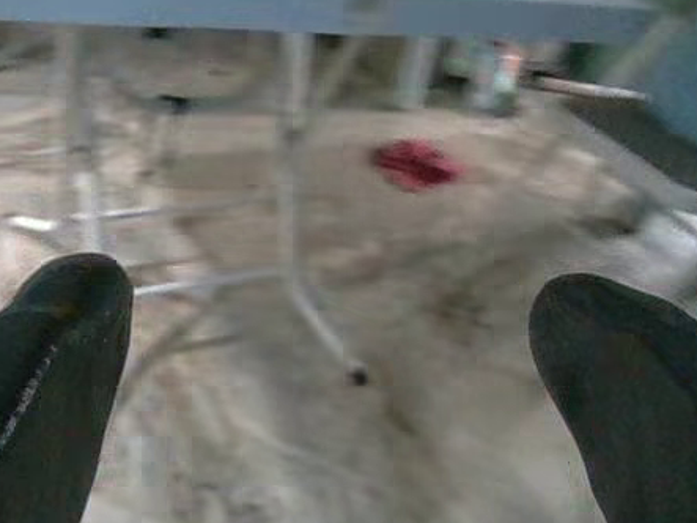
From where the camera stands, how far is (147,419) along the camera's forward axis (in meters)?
1.01

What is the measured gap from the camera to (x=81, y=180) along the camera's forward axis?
94.5cm

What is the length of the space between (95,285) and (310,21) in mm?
477

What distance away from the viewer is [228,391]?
1089 millimetres

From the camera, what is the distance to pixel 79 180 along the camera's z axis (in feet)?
3.12

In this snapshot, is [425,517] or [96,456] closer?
[96,456]

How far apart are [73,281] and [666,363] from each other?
7.4 cm

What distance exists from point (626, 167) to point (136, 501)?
3.412 ft

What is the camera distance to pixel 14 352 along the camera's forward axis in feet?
0.21

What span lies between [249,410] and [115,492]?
252 mm

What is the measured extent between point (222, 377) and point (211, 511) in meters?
0.25

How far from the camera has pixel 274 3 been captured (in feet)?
1.63

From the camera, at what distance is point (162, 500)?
91.5 centimetres

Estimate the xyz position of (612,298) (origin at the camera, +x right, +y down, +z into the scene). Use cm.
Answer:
(3.7, 0.5, 9.3)

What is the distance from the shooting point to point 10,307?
0.07 meters

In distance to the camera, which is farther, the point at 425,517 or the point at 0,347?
the point at 425,517

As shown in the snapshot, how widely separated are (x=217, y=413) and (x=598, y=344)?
40.28 inches

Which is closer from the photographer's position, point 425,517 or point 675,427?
point 675,427

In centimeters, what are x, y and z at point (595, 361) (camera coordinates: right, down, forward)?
(3.3, 1.3, 8.8)

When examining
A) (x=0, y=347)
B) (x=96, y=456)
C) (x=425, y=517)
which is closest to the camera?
(x=0, y=347)

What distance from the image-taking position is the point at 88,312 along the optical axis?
3.08 inches

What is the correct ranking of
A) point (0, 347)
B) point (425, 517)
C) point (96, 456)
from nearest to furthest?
1. point (0, 347)
2. point (96, 456)
3. point (425, 517)

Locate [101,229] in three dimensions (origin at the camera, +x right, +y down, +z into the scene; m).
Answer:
(-0.380, -0.050, 0.955)
